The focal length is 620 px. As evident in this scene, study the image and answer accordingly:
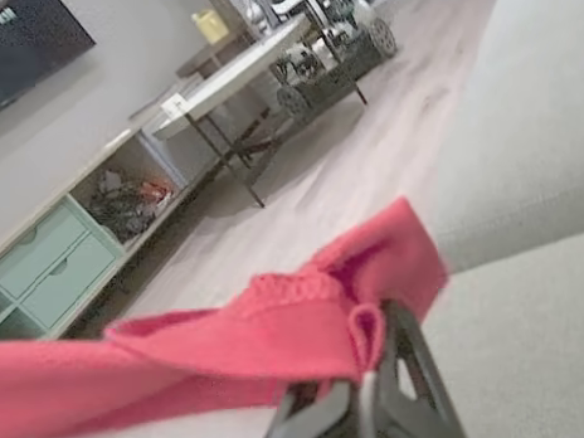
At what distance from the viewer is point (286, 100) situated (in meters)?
3.32

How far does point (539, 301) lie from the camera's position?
43.5cm

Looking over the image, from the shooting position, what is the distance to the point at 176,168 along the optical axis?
2940 mm

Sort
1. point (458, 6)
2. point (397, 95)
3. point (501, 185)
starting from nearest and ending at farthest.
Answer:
1. point (501, 185)
2. point (397, 95)
3. point (458, 6)

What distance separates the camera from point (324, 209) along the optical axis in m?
2.08

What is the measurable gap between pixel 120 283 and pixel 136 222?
352mm

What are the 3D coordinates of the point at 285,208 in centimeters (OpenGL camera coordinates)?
(-2.2, 3.7, -231.9)

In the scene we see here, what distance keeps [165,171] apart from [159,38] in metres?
1.01

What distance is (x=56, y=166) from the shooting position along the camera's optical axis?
291.4 cm

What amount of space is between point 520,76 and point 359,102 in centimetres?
208.5

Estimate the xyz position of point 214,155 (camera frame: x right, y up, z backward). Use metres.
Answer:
(-0.369, 0.304, -3.109)

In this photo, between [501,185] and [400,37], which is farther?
[400,37]

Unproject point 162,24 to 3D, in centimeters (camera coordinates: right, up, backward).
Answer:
(-70.2, 107.0, -361.5)

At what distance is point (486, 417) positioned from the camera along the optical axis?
371mm

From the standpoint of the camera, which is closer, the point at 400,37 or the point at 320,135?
the point at 320,135

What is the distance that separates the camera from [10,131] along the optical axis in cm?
282.8

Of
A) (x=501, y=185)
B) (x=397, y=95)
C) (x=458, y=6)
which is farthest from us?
(x=458, y=6)

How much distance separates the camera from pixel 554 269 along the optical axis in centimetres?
45.9

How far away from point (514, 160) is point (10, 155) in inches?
100.86

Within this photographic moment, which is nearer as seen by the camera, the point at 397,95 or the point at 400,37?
the point at 397,95

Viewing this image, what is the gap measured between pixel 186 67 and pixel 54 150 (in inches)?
32.39

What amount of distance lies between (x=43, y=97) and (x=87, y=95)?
22.1 centimetres

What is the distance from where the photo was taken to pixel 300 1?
309.5 cm
